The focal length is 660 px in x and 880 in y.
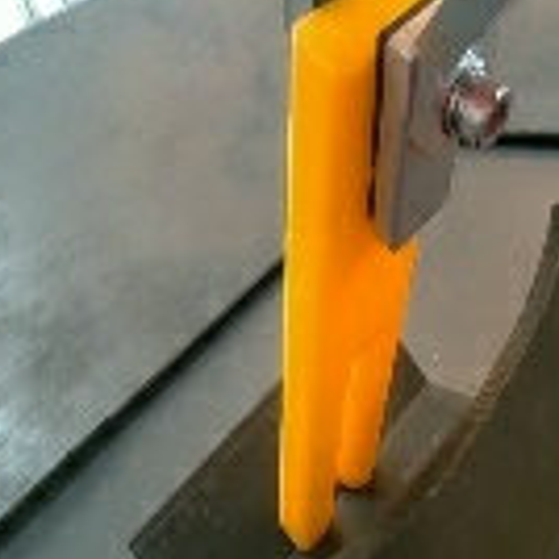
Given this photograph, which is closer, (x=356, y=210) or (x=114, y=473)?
(x=356, y=210)

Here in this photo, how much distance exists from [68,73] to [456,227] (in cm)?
25.1

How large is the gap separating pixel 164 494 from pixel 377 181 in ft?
0.627

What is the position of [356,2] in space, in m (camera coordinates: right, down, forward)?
(0.016, -0.042, 0.133)

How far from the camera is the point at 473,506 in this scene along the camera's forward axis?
16.2 cm

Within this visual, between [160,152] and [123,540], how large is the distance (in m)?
0.192

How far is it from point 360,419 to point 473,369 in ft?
0.250

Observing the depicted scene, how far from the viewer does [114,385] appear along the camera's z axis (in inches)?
13.87

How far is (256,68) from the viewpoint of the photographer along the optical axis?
453 mm

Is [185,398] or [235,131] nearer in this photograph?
[185,398]

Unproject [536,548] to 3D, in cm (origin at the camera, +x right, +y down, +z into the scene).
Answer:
(7.5, 5.9, 18.4)

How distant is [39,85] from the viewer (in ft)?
1.363

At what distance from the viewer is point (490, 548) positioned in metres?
0.168

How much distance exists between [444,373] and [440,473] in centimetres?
12.5

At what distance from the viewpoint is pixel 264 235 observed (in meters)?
0.405

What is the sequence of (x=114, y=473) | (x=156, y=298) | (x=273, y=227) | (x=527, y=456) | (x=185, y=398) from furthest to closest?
1. (x=273, y=227)
2. (x=156, y=298)
3. (x=185, y=398)
4. (x=114, y=473)
5. (x=527, y=456)

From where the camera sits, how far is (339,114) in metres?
0.135

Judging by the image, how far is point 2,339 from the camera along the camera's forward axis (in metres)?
0.351

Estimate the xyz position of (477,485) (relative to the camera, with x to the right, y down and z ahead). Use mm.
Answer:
(51, 40, 162)

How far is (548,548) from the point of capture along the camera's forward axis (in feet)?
0.617

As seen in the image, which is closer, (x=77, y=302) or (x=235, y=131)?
(x=77, y=302)

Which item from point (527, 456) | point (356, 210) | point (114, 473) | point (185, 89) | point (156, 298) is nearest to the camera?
point (356, 210)

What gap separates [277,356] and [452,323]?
0.303 ft
